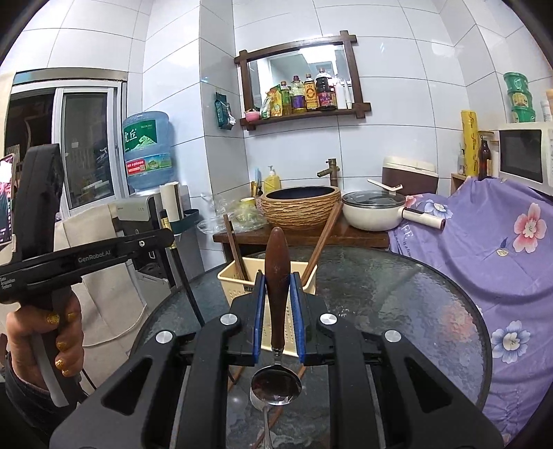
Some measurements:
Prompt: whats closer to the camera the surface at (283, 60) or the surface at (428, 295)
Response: the surface at (428, 295)

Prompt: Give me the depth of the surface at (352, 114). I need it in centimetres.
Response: 103.5 cm

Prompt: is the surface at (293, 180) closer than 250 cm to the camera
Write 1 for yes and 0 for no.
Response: 1

